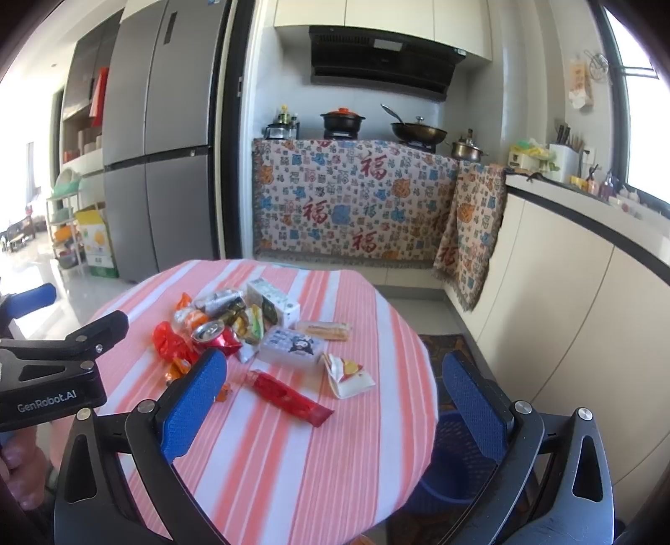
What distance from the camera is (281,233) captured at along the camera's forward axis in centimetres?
120.9

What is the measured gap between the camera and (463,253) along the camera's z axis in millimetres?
1035

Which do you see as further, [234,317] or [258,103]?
[258,103]

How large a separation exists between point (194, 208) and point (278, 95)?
2.961 feet

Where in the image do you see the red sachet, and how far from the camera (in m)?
(289, 396), 0.293 m

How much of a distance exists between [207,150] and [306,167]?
474 millimetres

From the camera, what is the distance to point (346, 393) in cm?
32.5

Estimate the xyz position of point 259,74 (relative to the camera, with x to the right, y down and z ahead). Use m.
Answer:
(-0.337, -0.940, 0.895)

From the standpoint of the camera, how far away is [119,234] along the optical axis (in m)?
1.166

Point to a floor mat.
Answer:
(448,348)

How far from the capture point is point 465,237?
101.6 centimetres

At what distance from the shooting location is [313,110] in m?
1.419

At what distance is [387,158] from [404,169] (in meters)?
0.090

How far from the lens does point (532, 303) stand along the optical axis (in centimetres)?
63.0

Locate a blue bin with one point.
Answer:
[456,469]

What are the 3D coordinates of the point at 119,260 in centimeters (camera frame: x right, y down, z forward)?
(-137.3, -10.3, 124.6)

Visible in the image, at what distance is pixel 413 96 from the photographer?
1.346 meters

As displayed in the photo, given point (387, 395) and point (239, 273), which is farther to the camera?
point (239, 273)

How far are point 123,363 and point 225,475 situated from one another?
258mm
